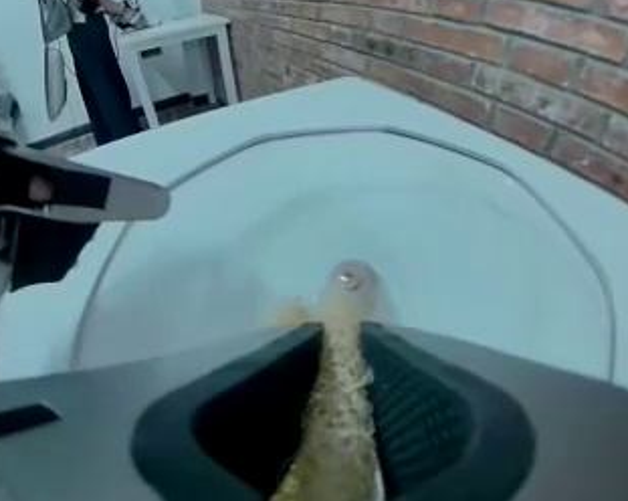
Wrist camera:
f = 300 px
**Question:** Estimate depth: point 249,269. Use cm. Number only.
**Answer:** 25.6

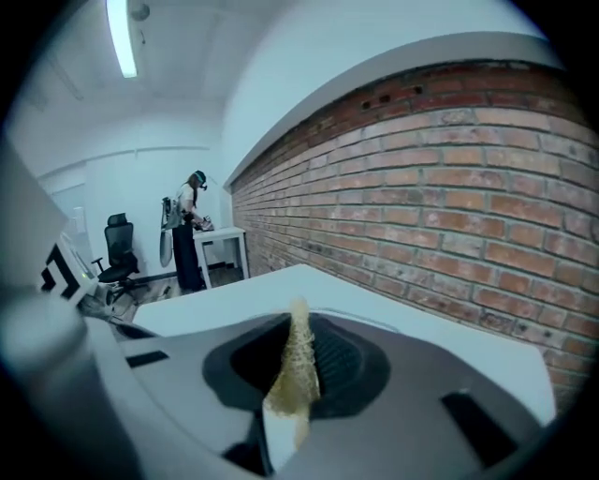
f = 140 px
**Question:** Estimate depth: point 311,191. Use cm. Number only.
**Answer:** 66.3

